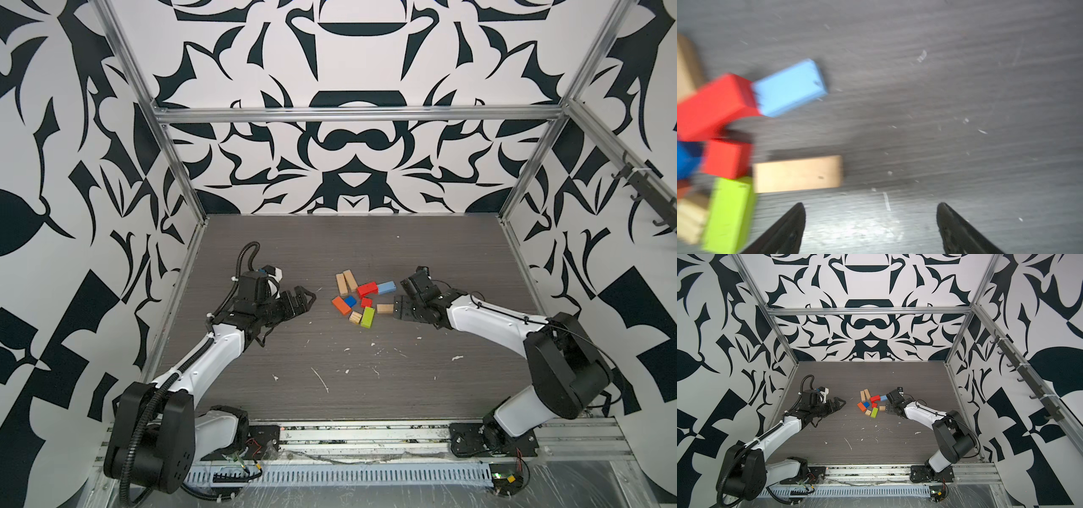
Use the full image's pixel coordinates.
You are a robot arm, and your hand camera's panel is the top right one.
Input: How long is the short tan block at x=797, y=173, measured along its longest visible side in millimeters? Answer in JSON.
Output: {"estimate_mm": 79}
